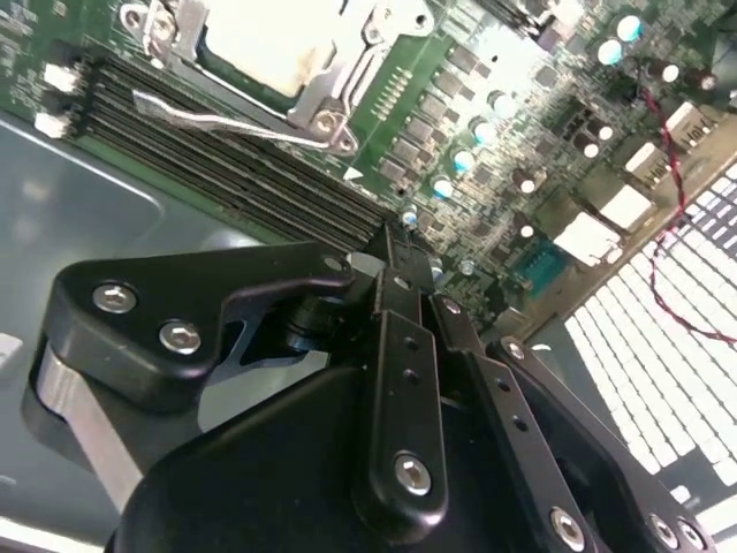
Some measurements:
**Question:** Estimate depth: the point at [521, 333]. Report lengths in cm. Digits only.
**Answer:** 21.7

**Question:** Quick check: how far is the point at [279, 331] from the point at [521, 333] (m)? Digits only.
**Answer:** 0.146

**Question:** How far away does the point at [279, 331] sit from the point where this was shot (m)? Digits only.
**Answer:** 0.107

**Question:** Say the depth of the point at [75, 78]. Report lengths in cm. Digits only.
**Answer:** 17.0

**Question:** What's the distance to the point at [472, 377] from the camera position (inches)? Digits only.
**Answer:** 3.7

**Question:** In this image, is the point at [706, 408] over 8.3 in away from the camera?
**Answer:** No.

